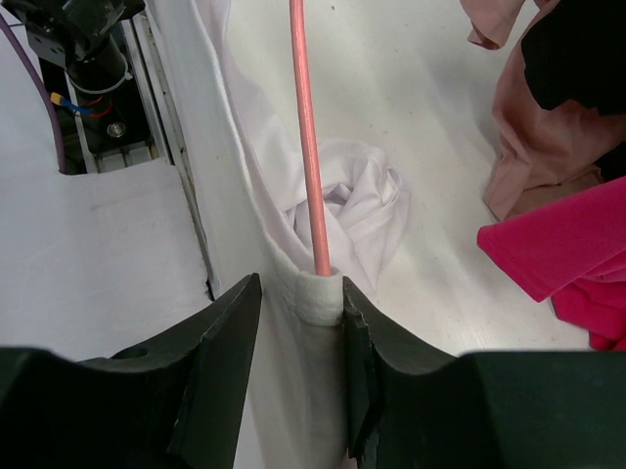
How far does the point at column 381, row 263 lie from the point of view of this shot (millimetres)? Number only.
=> 419
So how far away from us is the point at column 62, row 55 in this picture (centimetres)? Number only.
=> 35.3
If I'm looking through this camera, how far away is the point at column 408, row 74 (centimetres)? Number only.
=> 49.3
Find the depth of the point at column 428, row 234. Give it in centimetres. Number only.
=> 43.3
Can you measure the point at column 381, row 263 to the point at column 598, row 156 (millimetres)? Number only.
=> 276
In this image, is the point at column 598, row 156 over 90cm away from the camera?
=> No
